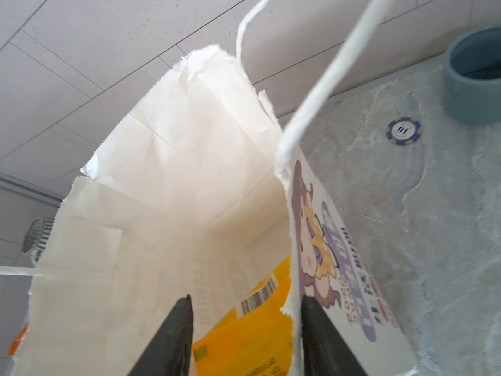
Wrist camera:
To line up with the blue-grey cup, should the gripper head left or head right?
Right
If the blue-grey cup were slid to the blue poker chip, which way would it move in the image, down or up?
Down
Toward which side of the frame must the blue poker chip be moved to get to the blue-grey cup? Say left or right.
Right
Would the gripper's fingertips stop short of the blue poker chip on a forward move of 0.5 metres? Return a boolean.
False
